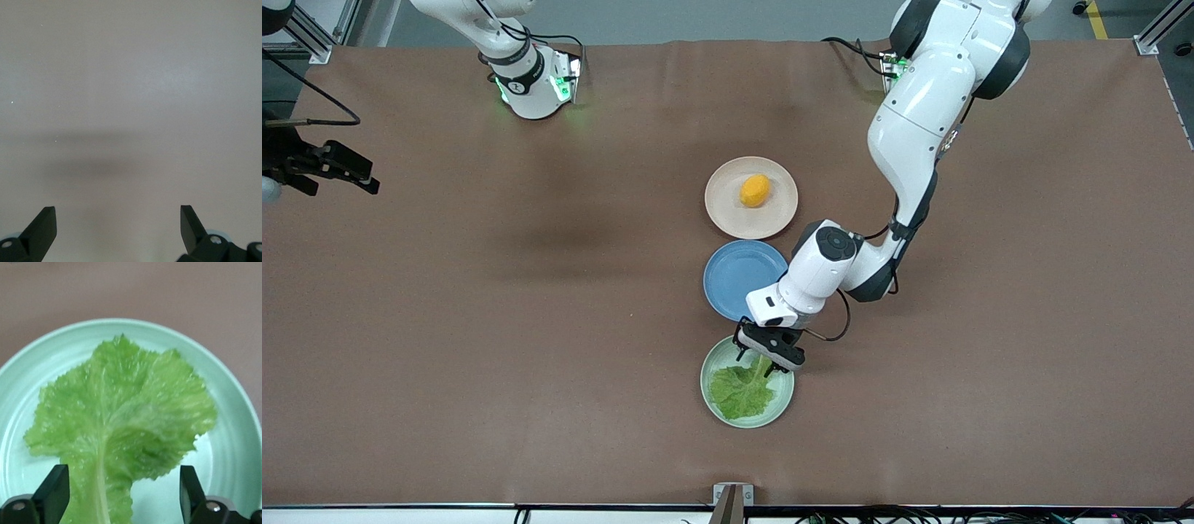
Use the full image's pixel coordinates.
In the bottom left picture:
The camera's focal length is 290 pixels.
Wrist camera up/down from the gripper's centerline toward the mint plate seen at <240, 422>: Up.
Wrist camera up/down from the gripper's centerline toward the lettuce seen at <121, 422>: Up.
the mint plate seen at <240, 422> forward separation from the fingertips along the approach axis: 50 mm.
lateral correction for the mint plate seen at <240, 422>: Right.
